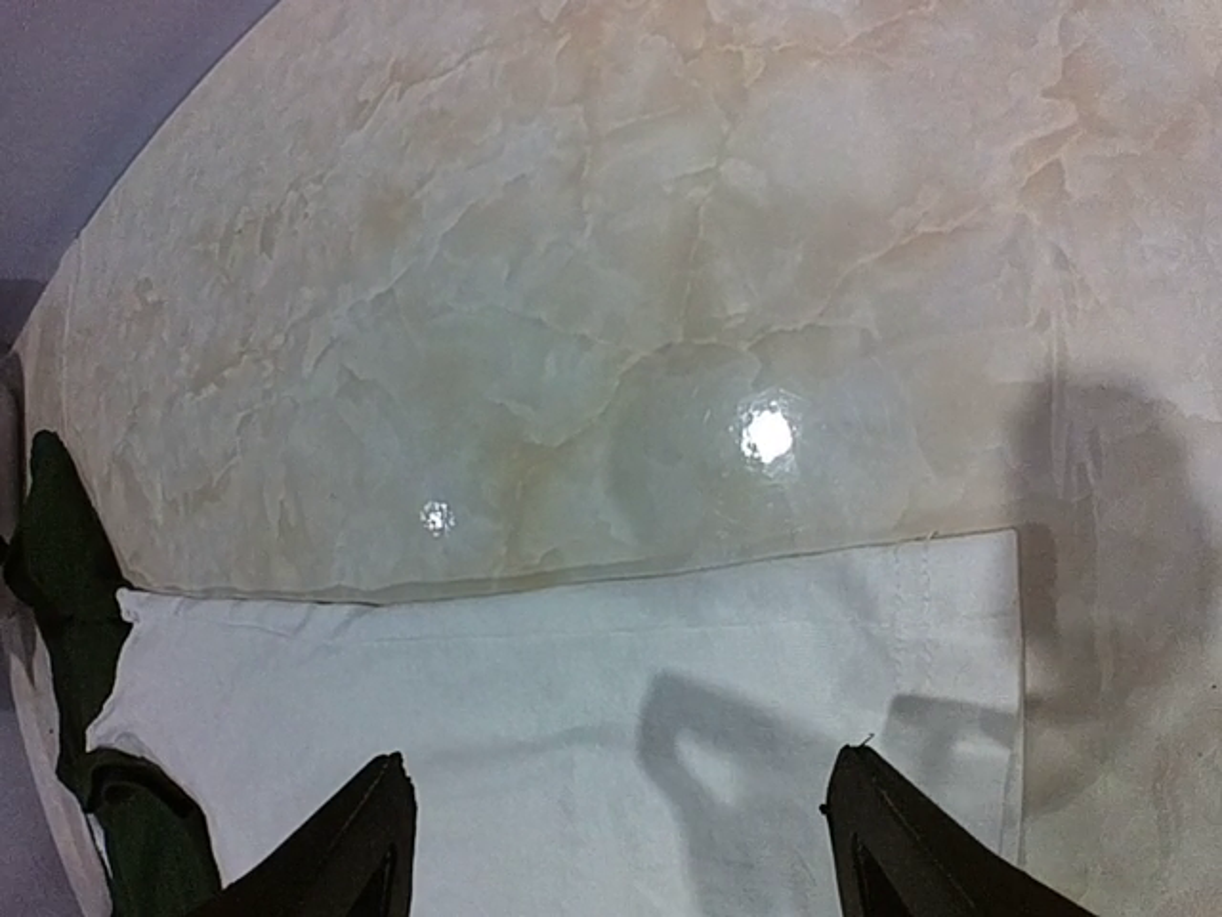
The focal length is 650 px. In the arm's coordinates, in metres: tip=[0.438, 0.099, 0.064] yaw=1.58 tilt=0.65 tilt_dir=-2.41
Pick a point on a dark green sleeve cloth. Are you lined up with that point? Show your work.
Dark green sleeve cloth: pixel (62, 568)
Where the gripper would land, going straight down: (728, 689)
Offset right in the picture ≈ -0.406 m
Offset up in the picture ≈ -0.001 m
Picture right, in the arm's axes = (cos(yaw), sin(yaw)) = (cos(1.58), sin(1.58)) = (-0.009, 1.000)
Picture up, in the arm's axes = (-sin(yaw), cos(yaw)) = (-1.000, -0.009)
Move = offset right * picture right + offset up * picture up = -0.406 * (-0.009, 1.000) + (-0.001) * (-1.000, -0.009) = (0.005, -0.406) m
Goal = tip + move = (0.438, 0.099) + (0.005, -0.406) = (0.443, -0.307) m
Length of the move = sqrt(0.005^2 + (-0.406)^2) = 0.406 m
Lined up (within 0.02 m)? 0.406 >= 0.02, so no
